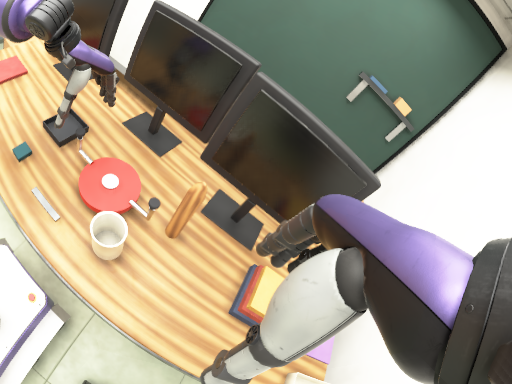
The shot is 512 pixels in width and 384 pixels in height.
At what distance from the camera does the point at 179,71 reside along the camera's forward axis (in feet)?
2.246

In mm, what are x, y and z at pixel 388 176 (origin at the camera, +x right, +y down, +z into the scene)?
(1058, -124, 1640)

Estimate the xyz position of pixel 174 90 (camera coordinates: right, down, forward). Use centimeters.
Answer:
(-28.8, -35.9, 73.1)

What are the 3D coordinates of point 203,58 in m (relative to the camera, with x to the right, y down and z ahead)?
(-0.166, -0.423, 0.637)

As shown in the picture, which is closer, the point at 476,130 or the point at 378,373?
the point at 378,373

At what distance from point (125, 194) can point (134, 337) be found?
1.369 ft

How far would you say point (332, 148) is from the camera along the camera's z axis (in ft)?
1.967

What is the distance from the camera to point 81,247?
499 mm

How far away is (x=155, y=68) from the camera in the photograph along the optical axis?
702 mm

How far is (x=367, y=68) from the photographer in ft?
4.612

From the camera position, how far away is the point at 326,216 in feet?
0.564

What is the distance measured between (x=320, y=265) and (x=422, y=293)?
0.063 m

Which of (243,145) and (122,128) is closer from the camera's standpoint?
(243,145)

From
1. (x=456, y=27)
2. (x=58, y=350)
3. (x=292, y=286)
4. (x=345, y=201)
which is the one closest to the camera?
(x=292, y=286)

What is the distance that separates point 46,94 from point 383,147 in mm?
2216

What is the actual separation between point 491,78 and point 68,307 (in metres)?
3.115

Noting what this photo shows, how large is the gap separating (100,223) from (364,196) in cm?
75.6

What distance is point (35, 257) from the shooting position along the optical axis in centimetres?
83.5

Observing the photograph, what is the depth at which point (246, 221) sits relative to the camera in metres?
0.918

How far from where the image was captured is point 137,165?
0.769 m

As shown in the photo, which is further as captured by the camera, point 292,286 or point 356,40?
point 356,40

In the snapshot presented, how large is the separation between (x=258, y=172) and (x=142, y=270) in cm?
45.5

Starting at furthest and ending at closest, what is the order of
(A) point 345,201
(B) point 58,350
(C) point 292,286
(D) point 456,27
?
(D) point 456,27 → (B) point 58,350 → (A) point 345,201 → (C) point 292,286
